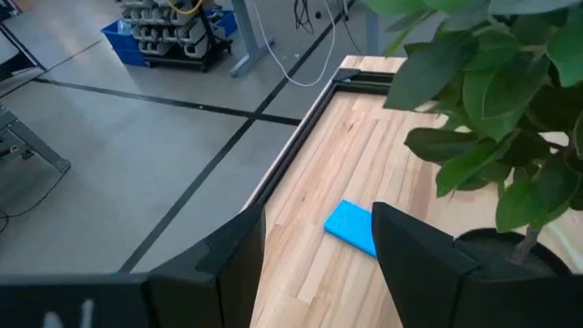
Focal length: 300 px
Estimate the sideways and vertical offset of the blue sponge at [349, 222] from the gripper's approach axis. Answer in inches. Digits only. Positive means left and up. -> (-3.2, -7.7)
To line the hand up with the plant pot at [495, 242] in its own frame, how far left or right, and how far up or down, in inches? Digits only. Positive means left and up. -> (-8.9, -5.7)
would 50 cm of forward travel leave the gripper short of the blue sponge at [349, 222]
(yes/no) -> No.
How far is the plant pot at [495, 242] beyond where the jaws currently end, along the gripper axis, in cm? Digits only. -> 19.7
